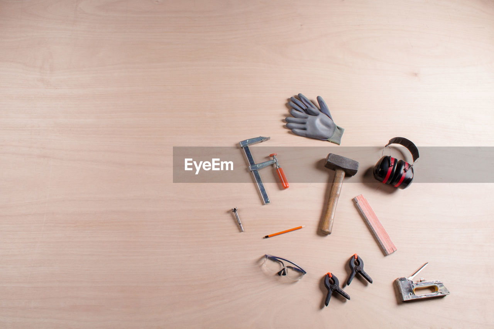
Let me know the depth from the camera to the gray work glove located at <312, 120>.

51.0 in

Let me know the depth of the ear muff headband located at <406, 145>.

49.2 in

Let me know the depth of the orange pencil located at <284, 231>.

46.3 in

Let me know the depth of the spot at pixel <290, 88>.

53.6 in

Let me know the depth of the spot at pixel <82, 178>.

48.3 in

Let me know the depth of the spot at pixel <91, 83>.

52.7 in

